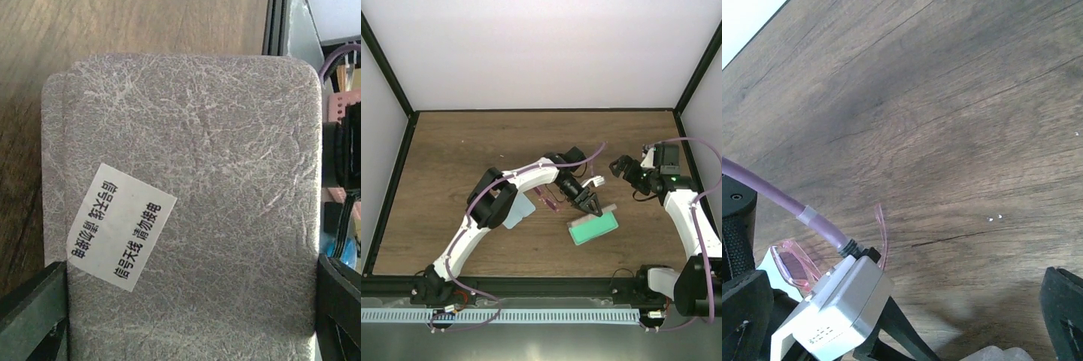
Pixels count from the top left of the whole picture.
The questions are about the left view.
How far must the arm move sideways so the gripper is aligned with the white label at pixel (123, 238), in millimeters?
18 millimeters to the left
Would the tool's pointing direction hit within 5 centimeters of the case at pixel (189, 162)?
Yes
